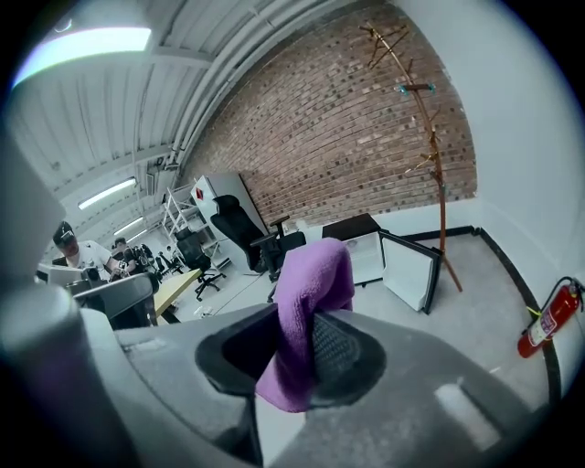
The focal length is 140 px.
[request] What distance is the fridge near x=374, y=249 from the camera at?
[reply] about 100.5 centimeters
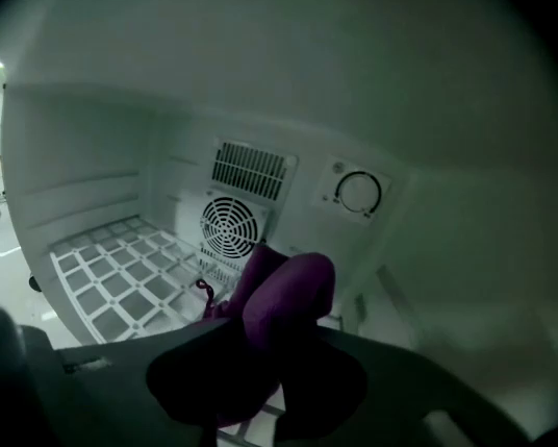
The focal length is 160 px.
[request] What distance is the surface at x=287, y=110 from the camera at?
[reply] about 13.3 centimeters
